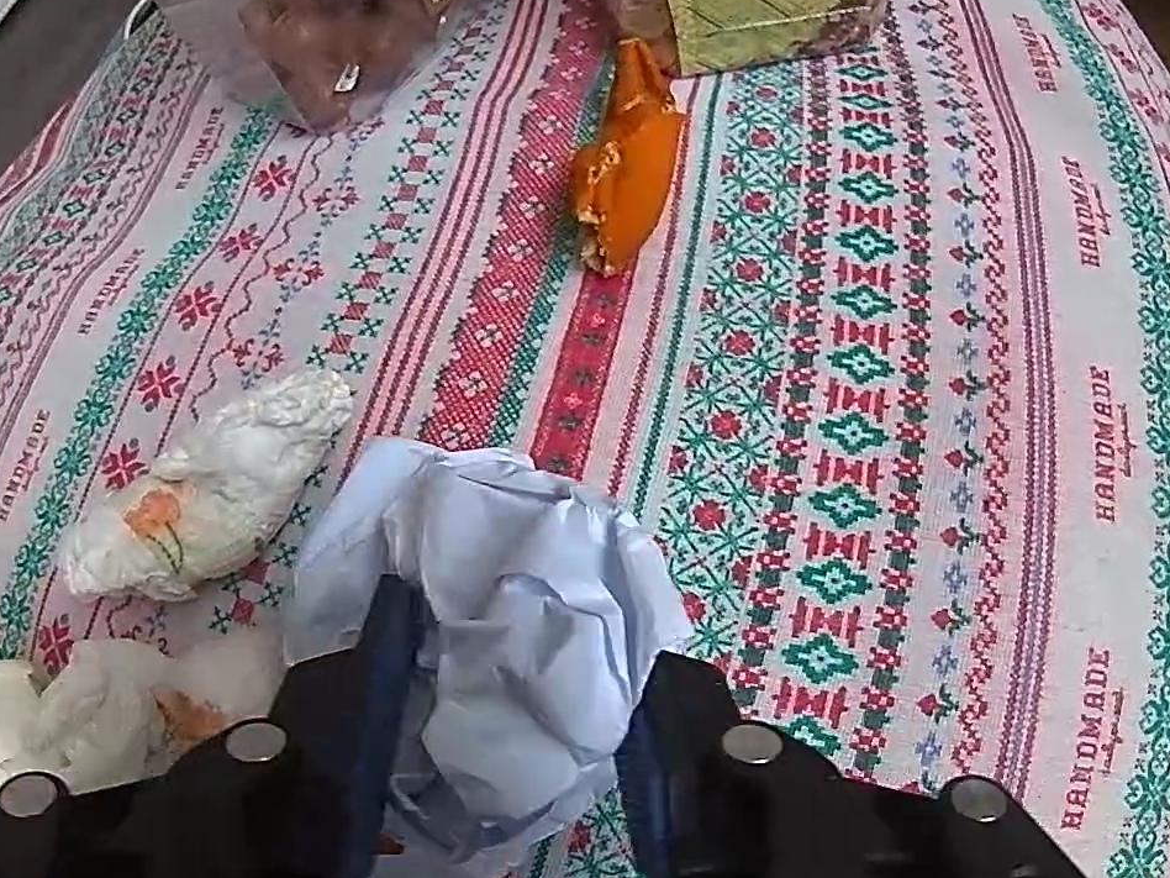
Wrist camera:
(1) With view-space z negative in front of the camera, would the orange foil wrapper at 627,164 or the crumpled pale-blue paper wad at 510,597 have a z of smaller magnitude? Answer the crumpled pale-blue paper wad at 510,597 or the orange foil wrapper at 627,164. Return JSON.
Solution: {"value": "the crumpled pale-blue paper wad"}
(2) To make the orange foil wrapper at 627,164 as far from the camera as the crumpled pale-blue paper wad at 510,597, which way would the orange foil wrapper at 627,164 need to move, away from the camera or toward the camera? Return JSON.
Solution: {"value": "toward the camera"}
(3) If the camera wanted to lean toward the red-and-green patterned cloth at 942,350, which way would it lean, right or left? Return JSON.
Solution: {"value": "right"}
